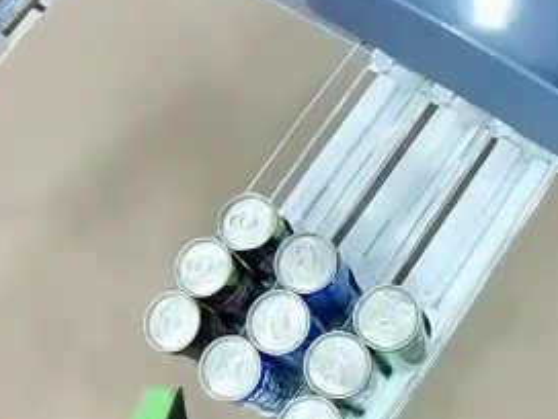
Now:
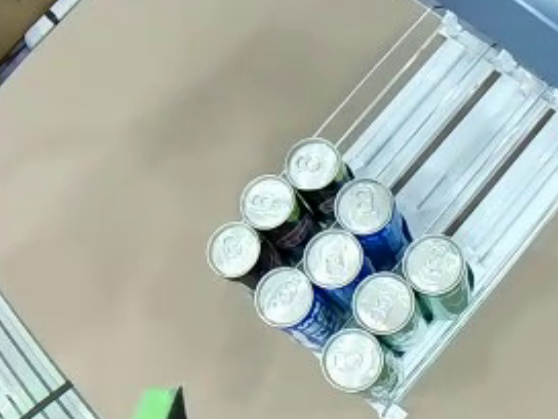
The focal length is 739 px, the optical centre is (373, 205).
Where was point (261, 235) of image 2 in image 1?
[200, 302]
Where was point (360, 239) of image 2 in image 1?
[304, 298]
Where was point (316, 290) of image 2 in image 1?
[264, 358]
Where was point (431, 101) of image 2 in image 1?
[367, 142]
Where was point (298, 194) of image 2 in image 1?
[235, 255]
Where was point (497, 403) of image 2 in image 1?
out of view
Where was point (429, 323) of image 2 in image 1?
[388, 378]
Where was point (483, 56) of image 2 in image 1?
[417, 89]
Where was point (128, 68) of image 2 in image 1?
[49, 135]
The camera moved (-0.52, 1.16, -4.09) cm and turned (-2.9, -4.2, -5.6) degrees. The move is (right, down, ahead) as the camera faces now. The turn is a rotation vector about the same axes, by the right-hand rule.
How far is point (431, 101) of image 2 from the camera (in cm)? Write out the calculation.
Same point in image 1: (367, 142)
Lens distortion: small
With the camera's turn undone = (367, 142) rotated by (2.9, 4.2, 5.6) degrees = (429, 106)
Parallax in y = 106 − 101 = 5 px, too small to triangulate
Depth by eye ≈ 79.9 cm
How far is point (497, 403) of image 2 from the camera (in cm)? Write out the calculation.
Same point in image 1: out of view, so can't triangulate
Depth by eye ≈ 69.3 cm
